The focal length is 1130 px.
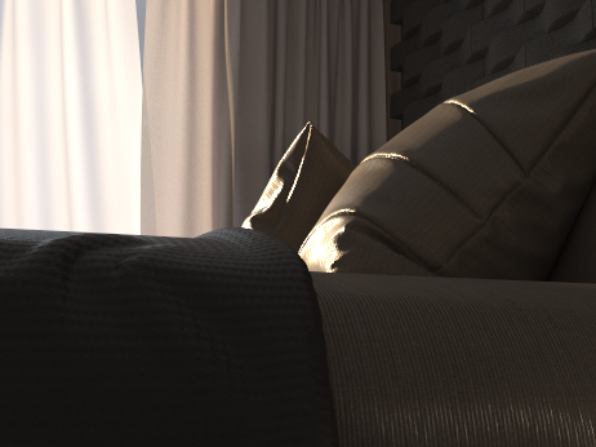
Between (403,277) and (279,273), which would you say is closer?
(279,273)

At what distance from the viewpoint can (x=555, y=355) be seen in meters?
0.81

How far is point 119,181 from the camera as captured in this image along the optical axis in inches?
166

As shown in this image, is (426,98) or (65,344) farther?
(426,98)

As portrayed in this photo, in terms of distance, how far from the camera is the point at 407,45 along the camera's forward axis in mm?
4519

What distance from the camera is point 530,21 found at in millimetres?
3486

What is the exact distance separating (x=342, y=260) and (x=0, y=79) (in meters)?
2.84

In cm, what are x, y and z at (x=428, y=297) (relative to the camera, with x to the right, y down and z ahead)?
(10, 5, 83)

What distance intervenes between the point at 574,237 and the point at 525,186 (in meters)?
0.13

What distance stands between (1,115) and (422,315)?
11.3ft

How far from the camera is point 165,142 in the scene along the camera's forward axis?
168 inches

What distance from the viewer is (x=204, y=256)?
0.78 metres

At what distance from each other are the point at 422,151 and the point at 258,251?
0.81m

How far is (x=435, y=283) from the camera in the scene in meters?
0.91

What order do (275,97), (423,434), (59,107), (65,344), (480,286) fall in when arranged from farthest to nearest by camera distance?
(275,97) → (59,107) → (480,286) → (423,434) → (65,344)

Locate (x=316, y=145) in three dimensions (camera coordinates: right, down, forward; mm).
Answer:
(32, -128, 1888)

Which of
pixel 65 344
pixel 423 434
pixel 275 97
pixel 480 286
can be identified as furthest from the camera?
pixel 275 97

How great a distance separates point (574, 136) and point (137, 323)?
960mm

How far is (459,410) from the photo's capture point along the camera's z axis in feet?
2.50

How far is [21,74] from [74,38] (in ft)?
0.80

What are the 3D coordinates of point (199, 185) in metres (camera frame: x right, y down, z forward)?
(-0.35, -0.14, 4.26)

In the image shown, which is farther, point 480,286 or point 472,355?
point 480,286

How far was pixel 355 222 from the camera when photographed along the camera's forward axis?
5.00 ft
